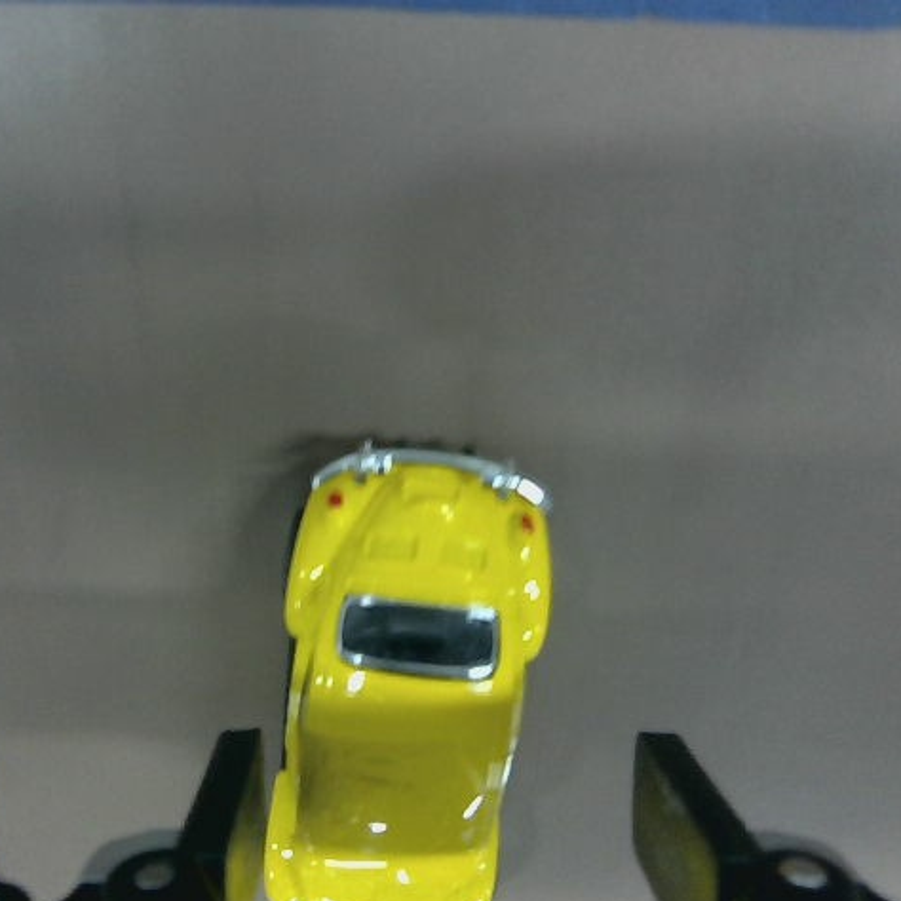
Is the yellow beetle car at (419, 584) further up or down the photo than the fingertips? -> The yellow beetle car at (419, 584) is further up in the photo.
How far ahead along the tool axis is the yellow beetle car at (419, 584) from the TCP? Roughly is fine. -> The yellow beetle car at (419, 584): 1 cm.
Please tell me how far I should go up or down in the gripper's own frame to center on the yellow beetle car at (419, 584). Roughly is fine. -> Move 3 cm up.
